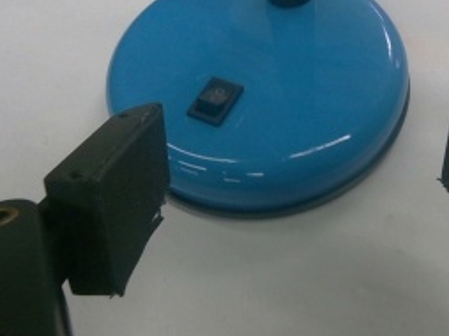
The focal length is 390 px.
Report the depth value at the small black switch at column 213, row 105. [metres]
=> Around 0.156 metres.
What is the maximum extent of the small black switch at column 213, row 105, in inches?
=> Around 0.8 inches.
